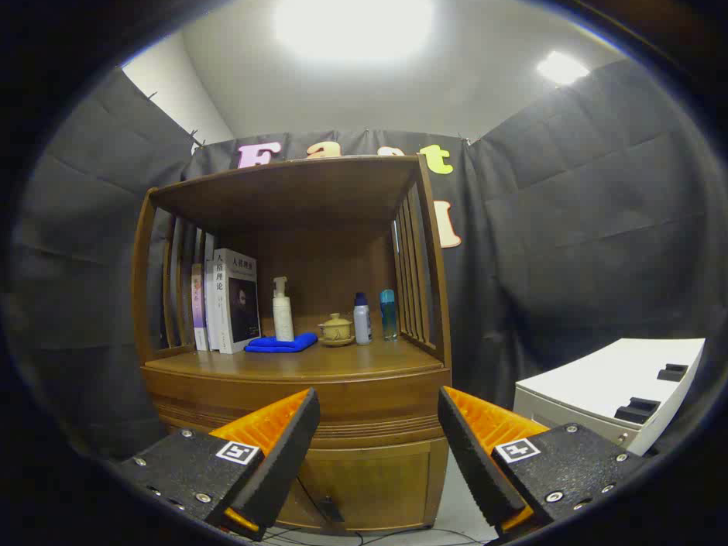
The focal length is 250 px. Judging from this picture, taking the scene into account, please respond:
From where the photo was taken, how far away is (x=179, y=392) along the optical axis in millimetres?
300

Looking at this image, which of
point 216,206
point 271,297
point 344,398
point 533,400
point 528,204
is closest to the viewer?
point 344,398

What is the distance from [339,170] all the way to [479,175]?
4.151ft

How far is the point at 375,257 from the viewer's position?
73.1 cm

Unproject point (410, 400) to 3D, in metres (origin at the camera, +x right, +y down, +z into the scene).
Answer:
(0.065, 0.210, 0.317)

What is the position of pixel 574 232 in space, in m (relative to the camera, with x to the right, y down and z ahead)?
(0.862, -0.206, 0.771)

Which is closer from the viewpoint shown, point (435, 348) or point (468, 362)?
point (435, 348)

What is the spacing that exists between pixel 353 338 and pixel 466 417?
50.5 cm

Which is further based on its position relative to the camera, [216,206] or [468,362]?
[468,362]

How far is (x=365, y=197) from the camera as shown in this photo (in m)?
0.553

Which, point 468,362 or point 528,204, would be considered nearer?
point 528,204

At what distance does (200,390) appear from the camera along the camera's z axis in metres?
0.305

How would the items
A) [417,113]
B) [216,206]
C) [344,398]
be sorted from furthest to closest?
[417,113], [216,206], [344,398]

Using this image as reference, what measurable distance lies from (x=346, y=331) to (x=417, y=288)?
0.210 metres

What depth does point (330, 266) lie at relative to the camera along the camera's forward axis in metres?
0.720

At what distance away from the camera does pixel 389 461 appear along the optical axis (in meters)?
0.293

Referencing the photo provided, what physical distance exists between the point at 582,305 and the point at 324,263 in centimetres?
97.1

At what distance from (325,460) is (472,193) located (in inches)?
59.41

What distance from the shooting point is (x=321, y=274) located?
0.715 meters

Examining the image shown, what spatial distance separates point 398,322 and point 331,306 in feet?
0.637

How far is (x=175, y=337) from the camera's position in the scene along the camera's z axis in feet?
1.456

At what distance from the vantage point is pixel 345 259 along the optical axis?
0.726m

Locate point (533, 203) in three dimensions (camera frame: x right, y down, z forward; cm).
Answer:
(80.7, -39.9, 98.5)
